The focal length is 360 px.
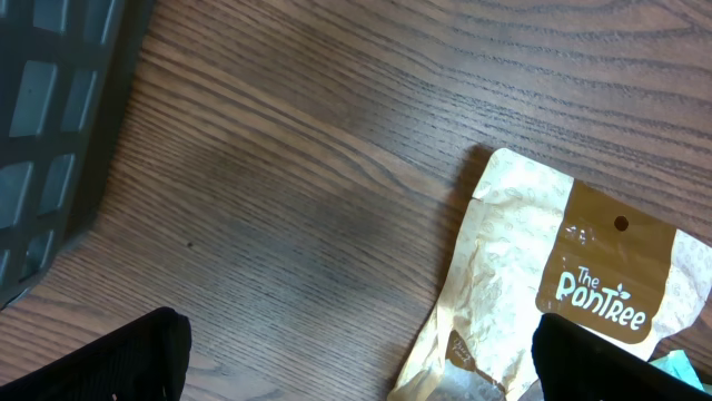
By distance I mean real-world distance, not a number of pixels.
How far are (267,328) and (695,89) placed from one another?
0.890 feet

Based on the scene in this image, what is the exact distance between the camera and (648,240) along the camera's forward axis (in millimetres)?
182

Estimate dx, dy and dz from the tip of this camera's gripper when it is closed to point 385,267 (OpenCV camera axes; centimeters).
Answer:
(1.7, 0.5, 11.6)

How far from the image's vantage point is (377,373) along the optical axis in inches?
8.88

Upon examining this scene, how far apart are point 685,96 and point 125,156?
305 mm

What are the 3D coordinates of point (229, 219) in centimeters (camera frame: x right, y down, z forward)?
(-7.4, 1.1, 20.9)

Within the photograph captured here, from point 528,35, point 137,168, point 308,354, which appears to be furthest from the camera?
point 308,354

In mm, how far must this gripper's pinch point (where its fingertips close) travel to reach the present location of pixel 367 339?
136

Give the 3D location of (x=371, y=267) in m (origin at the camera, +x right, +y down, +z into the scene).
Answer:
(0.008, 0.039, 0.212)

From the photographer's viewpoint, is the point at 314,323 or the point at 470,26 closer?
the point at 470,26

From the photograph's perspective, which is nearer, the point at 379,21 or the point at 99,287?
the point at 379,21

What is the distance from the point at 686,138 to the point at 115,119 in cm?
30.7

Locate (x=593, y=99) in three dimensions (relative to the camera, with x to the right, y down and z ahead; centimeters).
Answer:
(12.5, -5.4, 18.9)

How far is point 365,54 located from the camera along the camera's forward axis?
188mm

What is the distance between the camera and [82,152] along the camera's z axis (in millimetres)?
174

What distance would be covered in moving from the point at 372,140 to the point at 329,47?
0.053 meters

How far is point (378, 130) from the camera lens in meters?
0.196

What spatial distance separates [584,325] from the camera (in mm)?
176

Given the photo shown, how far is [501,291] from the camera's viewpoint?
0.172 meters

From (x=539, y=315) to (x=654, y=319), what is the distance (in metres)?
0.065

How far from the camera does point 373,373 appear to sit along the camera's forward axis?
0.226 meters

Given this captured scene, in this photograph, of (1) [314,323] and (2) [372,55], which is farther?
(1) [314,323]

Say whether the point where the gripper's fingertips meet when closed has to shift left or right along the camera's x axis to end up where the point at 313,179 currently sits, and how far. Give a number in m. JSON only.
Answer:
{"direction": "left", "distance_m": 0.024}

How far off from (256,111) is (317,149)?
3.9 cm

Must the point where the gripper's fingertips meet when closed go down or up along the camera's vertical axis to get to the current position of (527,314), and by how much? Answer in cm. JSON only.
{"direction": "down", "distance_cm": 2.1}

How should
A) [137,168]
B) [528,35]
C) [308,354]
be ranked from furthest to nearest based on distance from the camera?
[308,354]
[137,168]
[528,35]

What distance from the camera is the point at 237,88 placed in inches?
7.62
